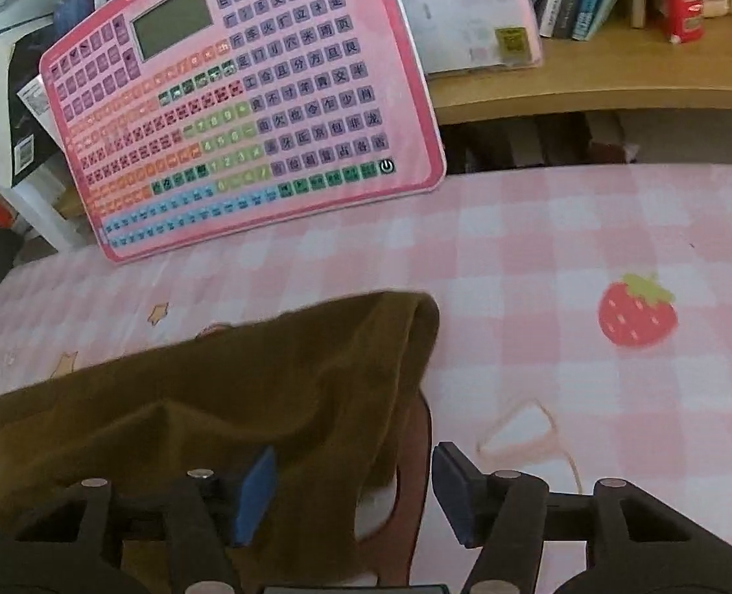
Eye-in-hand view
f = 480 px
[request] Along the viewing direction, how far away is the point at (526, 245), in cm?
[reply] That's 24.3 centimeters.
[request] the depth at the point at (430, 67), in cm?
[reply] Maybe 30.3 centimeters.
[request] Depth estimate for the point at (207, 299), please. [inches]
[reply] Around 12.5 inches.
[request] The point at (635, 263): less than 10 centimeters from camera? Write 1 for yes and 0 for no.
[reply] 0
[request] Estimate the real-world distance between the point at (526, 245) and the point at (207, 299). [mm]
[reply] Roughly 207 millimeters in a straight line.
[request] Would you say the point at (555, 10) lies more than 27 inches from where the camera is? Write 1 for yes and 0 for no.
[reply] 0
